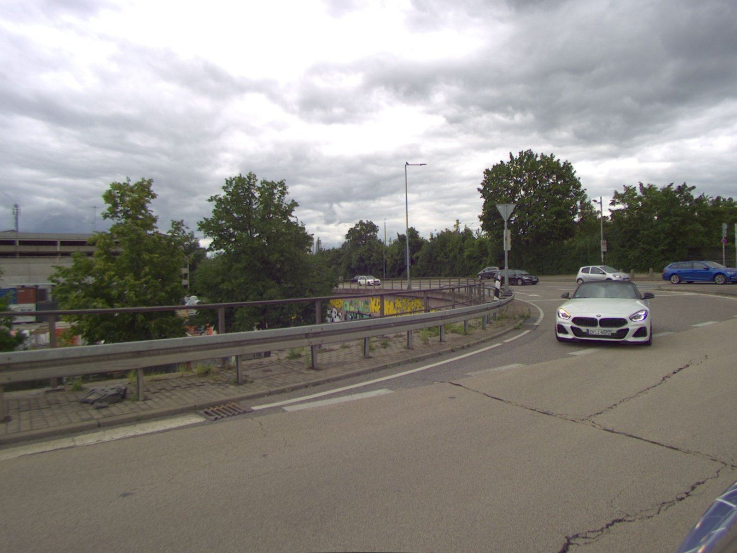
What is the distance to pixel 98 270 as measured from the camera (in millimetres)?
25388

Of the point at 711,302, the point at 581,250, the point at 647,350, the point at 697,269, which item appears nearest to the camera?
the point at 647,350

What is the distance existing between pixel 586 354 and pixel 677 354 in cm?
150

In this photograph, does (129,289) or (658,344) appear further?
(129,289)

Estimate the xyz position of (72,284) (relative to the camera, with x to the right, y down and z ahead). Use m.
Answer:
(-15.87, 0.38, 24.28)

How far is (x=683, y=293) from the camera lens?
21.4 m

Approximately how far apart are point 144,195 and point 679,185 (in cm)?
4788

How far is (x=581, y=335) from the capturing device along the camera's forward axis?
9.78 meters

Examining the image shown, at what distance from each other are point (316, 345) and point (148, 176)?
22.9 metres

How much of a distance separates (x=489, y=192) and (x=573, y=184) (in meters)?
10.1

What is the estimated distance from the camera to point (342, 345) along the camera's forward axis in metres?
9.07

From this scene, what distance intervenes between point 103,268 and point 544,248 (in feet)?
166

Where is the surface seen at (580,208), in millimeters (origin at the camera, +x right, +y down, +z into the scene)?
(25581, -7808, 55395)

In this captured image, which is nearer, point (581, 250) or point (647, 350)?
point (647, 350)

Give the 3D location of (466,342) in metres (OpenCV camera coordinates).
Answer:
(2.10, 1.37, 9.87)

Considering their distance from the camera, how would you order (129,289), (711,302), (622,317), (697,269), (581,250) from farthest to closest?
(581,250) > (697,269) > (129,289) > (711,302) > (622,317)

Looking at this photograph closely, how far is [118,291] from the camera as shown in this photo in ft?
79.2

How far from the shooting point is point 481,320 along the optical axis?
45.0 ft

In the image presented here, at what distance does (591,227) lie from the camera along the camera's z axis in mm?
55263

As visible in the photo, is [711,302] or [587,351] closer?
[587,351]

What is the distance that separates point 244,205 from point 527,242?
148 ft

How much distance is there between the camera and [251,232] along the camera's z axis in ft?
98.5

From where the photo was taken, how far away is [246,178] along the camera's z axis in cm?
2999
